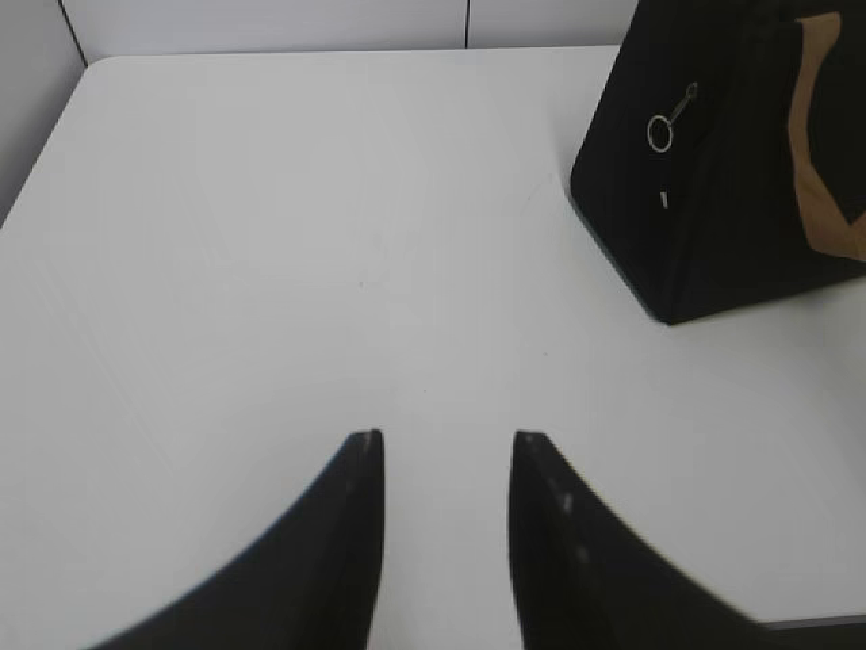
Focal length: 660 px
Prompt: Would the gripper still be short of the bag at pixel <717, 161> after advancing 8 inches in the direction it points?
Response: Yes.

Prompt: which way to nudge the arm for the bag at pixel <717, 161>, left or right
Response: right

